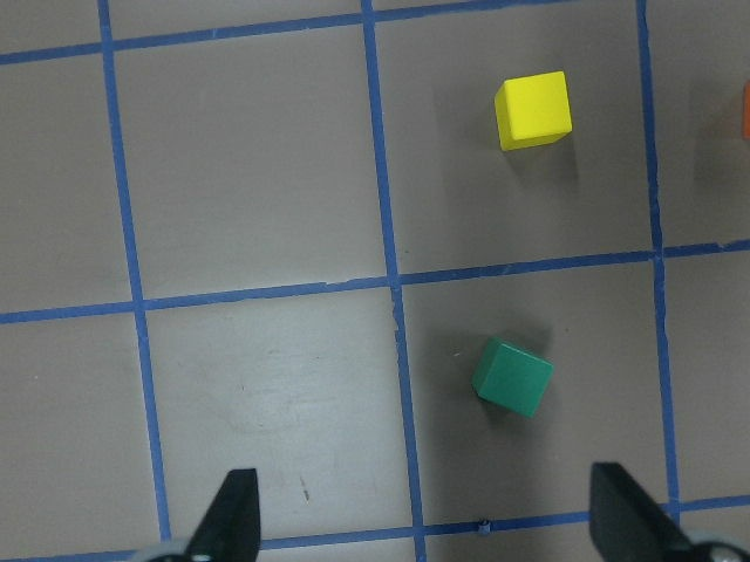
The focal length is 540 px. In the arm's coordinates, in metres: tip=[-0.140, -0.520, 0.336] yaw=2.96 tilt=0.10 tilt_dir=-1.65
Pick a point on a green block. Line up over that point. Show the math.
Green block: at (511, 377)
Going straight down, the gripper lands at: (399, 340)
Gap right in the picture: about 0.094 m
Gap up in the picture: about -0.028 m
Picture right, in the arm's axes = (cos(yaw), sin(yaw)) = (cos(2.96), sin(2.96)) = (-0.984, 0.181)
Picture up, in the arm's axes = (-sin(yaw), cos(yaw)) = (-0.181, -0.984)
Move = gap right * picture right + gap up * picture up = 0.094 * (-0.984, 0.181) + (-0.028) * (-0.181, -0.984) = (-0.087, 0.045) m
New position = tip + move = (-0.140, -0.520) + (-0.087, 0.045) = (-0.227, -0.475) m
Length of the move = sqrt((-0.087)^2 + 0.045^2) = 0.098 m
Lined up before moving (within 0.02 m)? 0.098 >= 0.02, so no
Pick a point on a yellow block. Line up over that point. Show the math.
Yellow block: at (532, 108)
Going straight down, the gripper lands at: (399, 340)
Gap right in the picture: about 0.112 m
Gap up in the picture: about 0.197 m
Picture right, in the arm's axes = (cos(yaw), sin(yaw)) = (cos(2.96), sin(2.96)) = (-0.984, 0.181)
Picture up, in the arm's axes = (-sin(yaw), cos(yaw)) = (-0.181, -0.984)
Move = gap right * picture right + gap up * picture up = 0.112 * (-0.984, 0.181) + 0.197 * (-0.181, -0.984) = (-0.146, -0.174) m
New position = tip + move = (-0.140, -0.520) + (-0.146, -0.174) = (-0.286, -0.694) m
Length of the move = sqrt((-0.146)^2 + (-0.174)^2) = 0.227 m
Lined up before moving (within 0.02 m)? 0.227 >= 0.02, so no
